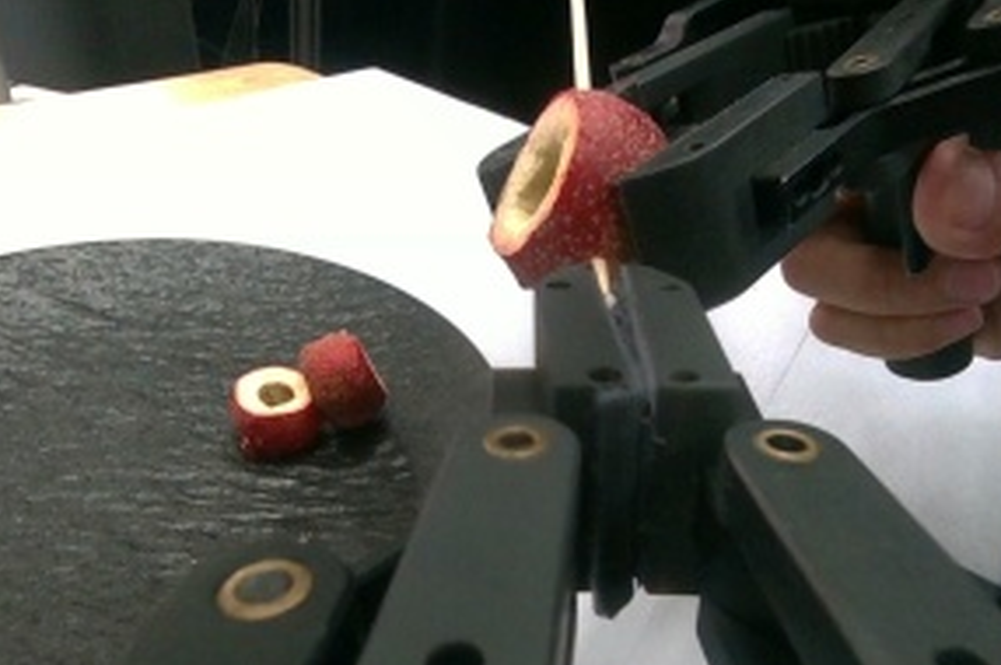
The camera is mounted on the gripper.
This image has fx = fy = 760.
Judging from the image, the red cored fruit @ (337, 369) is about 2.9 cm long.
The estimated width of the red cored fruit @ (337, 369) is 1.9 cm.
